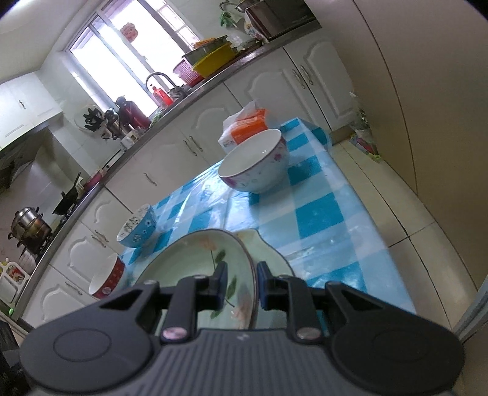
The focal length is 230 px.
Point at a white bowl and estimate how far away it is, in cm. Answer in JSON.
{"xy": [256, 165], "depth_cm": 29.3}
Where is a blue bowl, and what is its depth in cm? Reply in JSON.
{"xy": [139, 227], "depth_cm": 43.0}
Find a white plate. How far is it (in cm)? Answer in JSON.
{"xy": [190, 256], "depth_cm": 18.9}
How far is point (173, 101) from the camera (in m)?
1.548
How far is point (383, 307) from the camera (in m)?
0.063
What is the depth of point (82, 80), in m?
1.400
